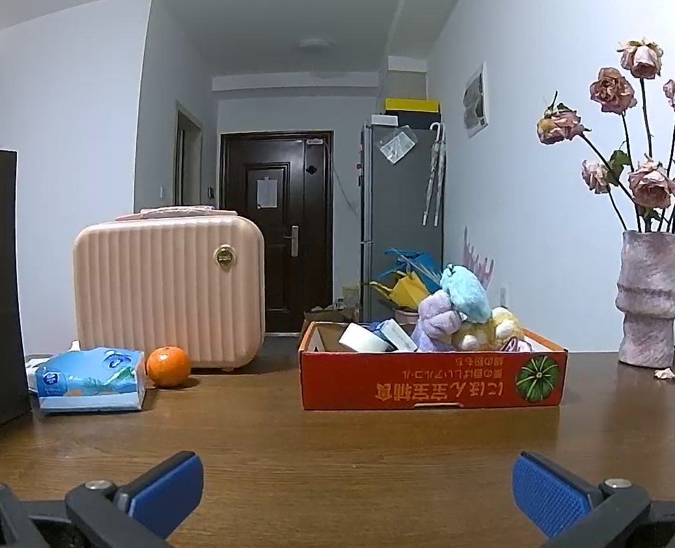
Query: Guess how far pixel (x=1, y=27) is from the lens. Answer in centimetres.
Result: 265.5 centimetres.
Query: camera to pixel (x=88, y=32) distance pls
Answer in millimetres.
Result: 2699 millimetres.
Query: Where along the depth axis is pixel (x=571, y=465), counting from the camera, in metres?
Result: 0.381 metres.
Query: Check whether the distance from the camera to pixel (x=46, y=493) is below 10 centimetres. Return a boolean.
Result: False
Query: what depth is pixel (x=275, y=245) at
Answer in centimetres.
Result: 502.4 centimetres.
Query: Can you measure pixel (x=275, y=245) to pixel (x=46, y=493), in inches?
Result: 186.8 inches.
